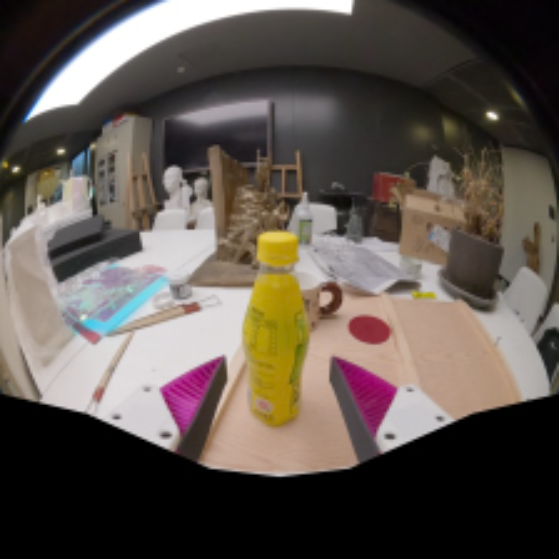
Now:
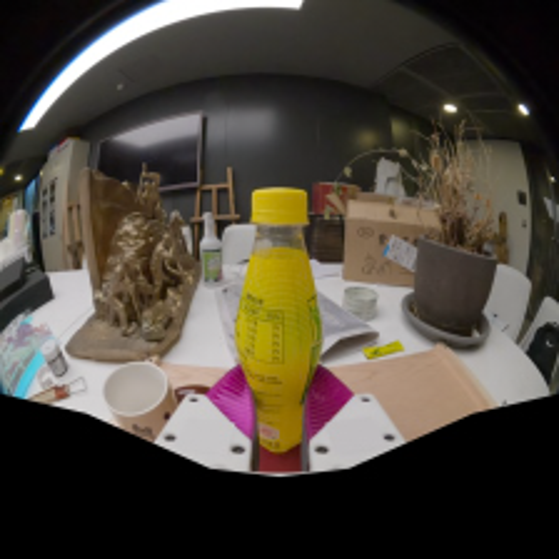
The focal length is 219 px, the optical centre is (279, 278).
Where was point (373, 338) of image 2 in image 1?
[417, 286]
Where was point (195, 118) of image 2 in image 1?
[263, 103]
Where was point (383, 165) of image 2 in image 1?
[435, 163]
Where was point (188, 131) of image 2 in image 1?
[256, 114]
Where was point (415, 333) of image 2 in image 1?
[444, 291]
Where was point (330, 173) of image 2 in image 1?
[390, 163]
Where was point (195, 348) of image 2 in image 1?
hidden
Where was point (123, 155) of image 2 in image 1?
[191, 133]
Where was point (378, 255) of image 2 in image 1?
[425, 238]
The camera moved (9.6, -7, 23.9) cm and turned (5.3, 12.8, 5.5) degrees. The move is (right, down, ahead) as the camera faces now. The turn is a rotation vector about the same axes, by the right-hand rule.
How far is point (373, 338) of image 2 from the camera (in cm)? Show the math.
In image 1: (417, 286)
Lens distortion: too large to triangulate
Depth by eye ≈ 40.9 cm
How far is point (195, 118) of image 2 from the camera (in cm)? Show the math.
In image 1: (263, 103)
Lens distortion: too large to triangulate
Depth by eye ≈ 172.2 cm
